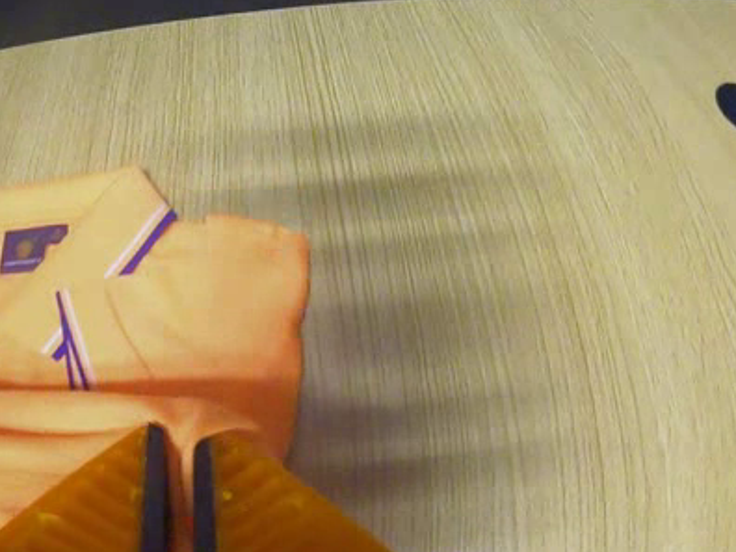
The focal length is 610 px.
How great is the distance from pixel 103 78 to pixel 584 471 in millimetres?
400

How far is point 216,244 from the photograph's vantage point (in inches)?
11.23

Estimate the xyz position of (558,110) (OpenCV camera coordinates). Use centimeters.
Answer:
(13.4, -11.6, 37.4)

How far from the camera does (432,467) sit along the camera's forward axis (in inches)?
10.50

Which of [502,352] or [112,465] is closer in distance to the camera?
[112,465]

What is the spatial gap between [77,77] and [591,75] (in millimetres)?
371

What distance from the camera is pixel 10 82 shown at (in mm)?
353

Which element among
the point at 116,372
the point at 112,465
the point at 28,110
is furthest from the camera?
the point at 28,110

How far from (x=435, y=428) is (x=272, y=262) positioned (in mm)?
121

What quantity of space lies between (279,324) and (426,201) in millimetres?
121

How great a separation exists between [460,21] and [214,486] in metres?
0.395

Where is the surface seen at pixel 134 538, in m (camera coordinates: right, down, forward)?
(-0.037, 0.056, 0.094)

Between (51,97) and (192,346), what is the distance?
24.0cm

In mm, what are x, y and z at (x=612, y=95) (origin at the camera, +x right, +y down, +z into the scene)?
(182, -130, 382)

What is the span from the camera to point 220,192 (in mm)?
328

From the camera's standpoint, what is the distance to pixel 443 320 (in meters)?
0.304

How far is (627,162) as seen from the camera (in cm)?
35.6

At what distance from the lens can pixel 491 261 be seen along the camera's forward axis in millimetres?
323

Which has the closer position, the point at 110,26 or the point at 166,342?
the point at 166,342

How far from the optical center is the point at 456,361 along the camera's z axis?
0.960ft

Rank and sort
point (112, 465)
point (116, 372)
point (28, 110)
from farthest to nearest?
point (28, 110) > point (116, 372) > point (112, 465)

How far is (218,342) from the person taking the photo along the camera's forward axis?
263 mm

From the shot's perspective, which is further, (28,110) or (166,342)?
(28,110)
